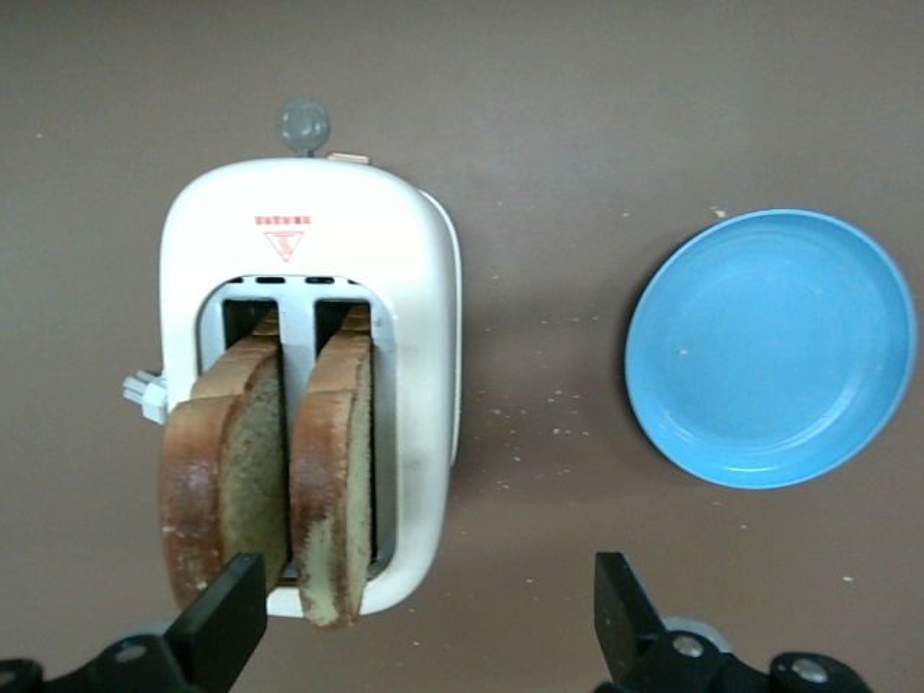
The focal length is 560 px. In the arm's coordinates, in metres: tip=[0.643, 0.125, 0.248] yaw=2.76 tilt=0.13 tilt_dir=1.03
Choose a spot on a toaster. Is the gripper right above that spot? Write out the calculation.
Toaster: at (419, 390)
Going straight down, the gripper lands at: (449, 435)
Error right in the image ≈ -0.012 m
Error up in the image ≈ 0.025 m
Image right, in the arm's axes = (cos(yaw), sin(yaw)) = (cos(2.76), sin(2.76)) = (-0.928, 0.372)
Image up, in the arm's axes = (-sin(yaw), cos(yaw)) = (-0.372, -0.928)
Move = error right × image right + error up × image up = -0.012 × (-0.928, 0.372) + 0.025 × (-0.372, -0.928) = (0.002, -0.028) m
New position = tip + move = (0.643, 0.125) + (0.002, -0.028) = (0.645, 0.097) m
Distance to move = √(0.002² + (-0.028)²) = 0.028 m
Lined up (within 0.02 m)? 0.028 ≥ 0.02, so no
